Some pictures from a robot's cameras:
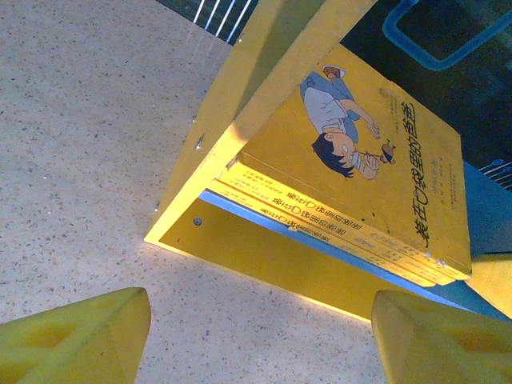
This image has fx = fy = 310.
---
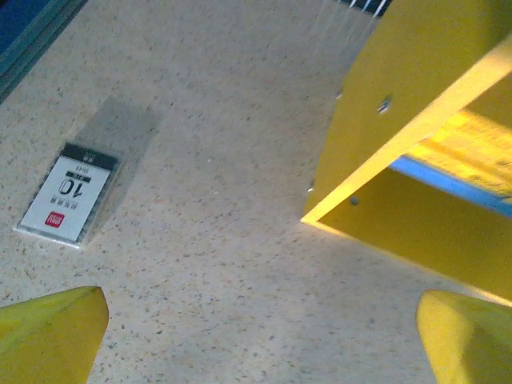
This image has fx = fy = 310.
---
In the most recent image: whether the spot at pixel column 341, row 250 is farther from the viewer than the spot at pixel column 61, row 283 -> yes
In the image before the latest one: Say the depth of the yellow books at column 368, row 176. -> The estimated depth of the yellow books at column 368, row 176 from the camera is 0.219 m.
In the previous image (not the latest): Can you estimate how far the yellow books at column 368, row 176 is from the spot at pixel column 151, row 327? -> The distance from the spot at pixel column 151, row 327 to the yellow books at column 368, row 176 is 0.231 m.
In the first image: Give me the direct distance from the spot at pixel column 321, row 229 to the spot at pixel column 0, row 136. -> A straight line from the spot at pixel column 321, row 229 to the spot at pixel column 0, row 136 would be 0.298 m long.
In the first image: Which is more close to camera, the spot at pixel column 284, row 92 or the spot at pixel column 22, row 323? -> Between the spot at pixel column 284, row 92 and the spot at pixel column 22, row 323, the one that comes first in depth is the spot at pixel column 22, row 323.
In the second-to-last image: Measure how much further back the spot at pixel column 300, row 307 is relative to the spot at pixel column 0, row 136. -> With the spot at pixel column 0, row 136 set to zero depth, the spot at pixel column 300, row 307 sits at 0.085 m.
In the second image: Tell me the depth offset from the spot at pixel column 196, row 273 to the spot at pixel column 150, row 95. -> Behind the spot at pixel column 196, row 273, at a greater camera distance, sits the spot at pixel column 150, row 95, by 0.056 m.
